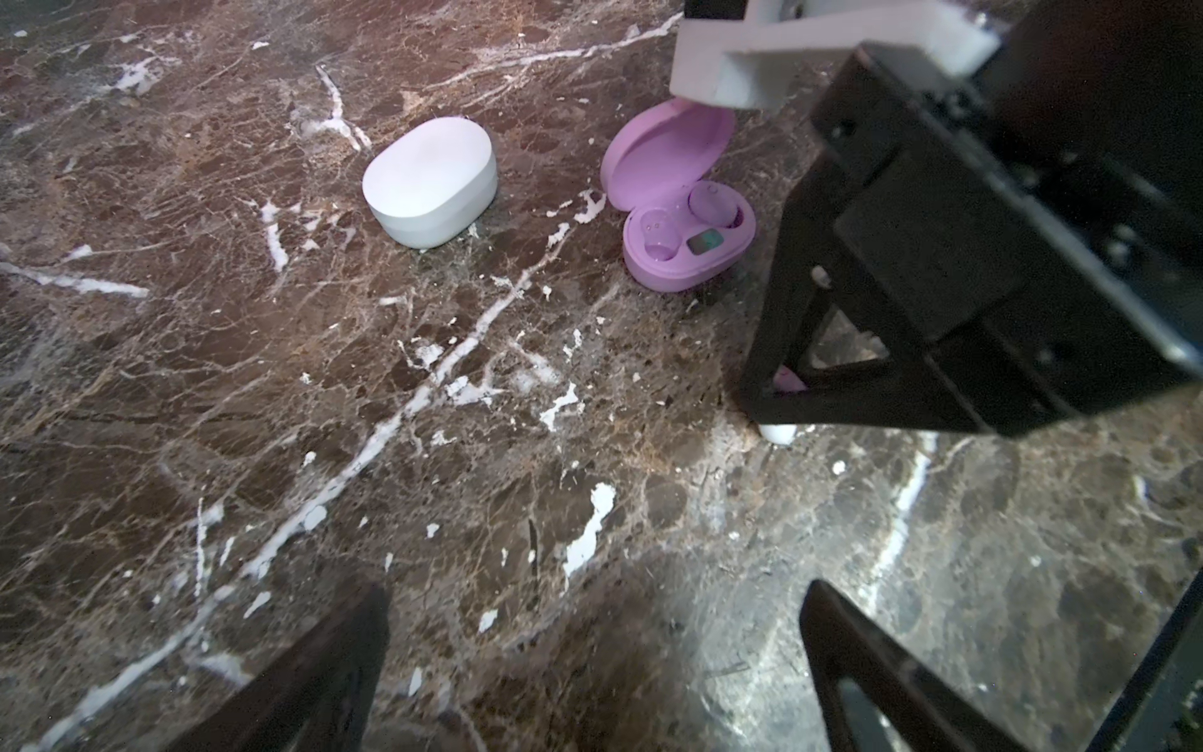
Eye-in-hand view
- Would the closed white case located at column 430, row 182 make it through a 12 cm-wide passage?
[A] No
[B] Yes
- [B] Yes
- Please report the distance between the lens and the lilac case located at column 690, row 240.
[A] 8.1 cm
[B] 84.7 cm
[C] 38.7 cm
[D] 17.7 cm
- [D] 17.7 cm
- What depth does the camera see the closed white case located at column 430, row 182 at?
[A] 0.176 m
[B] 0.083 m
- [A] 0.176 m
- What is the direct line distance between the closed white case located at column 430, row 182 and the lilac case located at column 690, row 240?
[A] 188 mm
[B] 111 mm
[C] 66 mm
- [B] 111 mm
